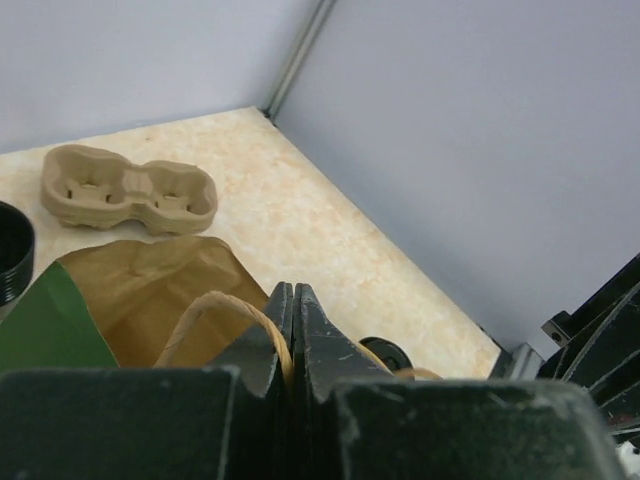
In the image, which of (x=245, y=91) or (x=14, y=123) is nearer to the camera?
(x=14, y=123)

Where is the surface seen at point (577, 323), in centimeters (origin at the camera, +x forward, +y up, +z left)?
(25.6, -4.8, -14.8)

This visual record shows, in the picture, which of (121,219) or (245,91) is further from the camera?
(245,91)

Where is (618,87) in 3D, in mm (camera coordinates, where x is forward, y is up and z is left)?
(651, 222, -434)

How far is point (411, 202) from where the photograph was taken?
0.897m

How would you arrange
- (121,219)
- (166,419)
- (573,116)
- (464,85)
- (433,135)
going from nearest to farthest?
1. (166,419)
2. (121,219)
3. (573,116)
4. (464,85)
5. (433,135)

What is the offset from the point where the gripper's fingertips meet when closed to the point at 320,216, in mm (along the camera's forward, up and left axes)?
(660, 63, -8)

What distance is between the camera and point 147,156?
685 mm

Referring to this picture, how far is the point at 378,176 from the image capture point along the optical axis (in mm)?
918

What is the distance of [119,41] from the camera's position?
1.889 ft

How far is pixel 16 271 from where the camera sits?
336 mm

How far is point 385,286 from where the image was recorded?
772 millimetres

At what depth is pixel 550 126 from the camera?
2.348 feet

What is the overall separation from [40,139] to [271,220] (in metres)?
0.365

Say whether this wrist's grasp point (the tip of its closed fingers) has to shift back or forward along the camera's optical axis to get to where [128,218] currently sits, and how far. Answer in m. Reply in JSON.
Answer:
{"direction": "forward", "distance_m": 0.441}

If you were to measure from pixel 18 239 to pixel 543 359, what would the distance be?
2.915 feet

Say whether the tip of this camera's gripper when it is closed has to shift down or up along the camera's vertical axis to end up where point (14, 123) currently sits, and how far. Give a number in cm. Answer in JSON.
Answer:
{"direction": "up", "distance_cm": 17.4}

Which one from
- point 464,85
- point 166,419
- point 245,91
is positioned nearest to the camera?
point 166,419

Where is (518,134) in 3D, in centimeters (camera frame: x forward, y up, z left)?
(74.5, 17.8, -33.2)

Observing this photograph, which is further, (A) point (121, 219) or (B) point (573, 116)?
(B) point (573, 116)

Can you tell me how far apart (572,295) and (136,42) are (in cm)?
82.7

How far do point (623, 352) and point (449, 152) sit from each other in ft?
2.159

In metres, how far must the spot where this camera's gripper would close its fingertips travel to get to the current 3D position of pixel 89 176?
0.506

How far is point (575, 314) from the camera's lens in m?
0.262

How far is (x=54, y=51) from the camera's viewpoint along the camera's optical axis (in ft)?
1.694

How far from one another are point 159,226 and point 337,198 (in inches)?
16.09

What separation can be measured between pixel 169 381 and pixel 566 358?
10.42 inches
